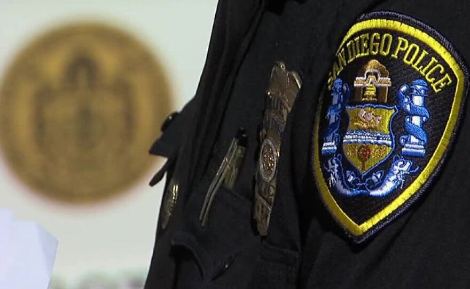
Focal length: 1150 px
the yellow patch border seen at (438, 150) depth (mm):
560
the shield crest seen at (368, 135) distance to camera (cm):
57.5
